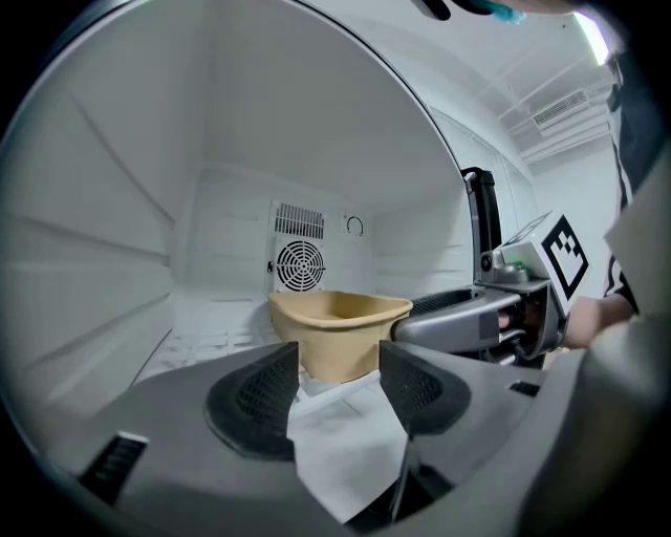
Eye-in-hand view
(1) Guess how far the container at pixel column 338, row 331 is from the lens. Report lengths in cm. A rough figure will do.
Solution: 9 cm or so.
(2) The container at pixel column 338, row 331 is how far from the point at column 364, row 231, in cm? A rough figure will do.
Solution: Looks like 29 cm.
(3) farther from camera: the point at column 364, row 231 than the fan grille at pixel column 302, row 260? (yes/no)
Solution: Yes.
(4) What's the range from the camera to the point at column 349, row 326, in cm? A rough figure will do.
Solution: The depth is 9 cm.
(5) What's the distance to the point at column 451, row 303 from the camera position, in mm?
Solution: Its depth is about 156 mm.
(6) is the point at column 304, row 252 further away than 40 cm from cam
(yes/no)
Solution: No.
